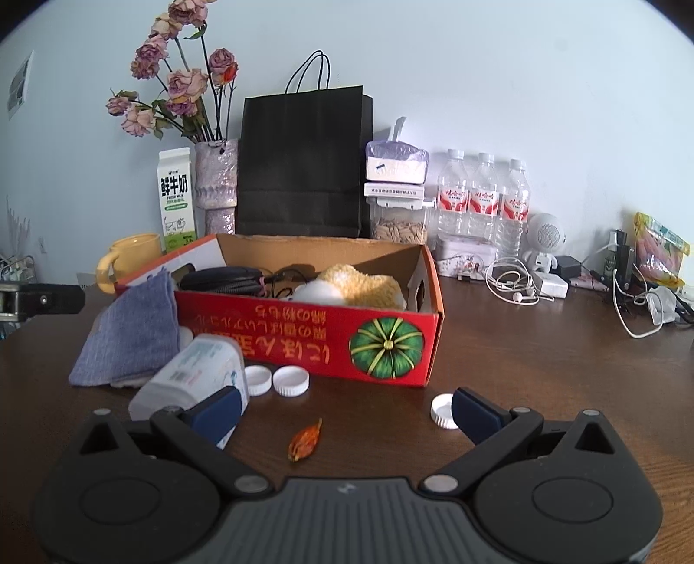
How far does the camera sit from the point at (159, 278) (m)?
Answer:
Roughly 0.254m.
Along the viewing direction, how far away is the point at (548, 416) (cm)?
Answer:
Roughly 22.7cm.
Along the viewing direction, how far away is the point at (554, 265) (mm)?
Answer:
Roughly 555mm.
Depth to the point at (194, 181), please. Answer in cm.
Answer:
Roughly 59.8cm.
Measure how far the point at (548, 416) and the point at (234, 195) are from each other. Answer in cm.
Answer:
Roughly 64.8cm.
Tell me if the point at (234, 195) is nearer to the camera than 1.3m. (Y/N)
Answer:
Y.
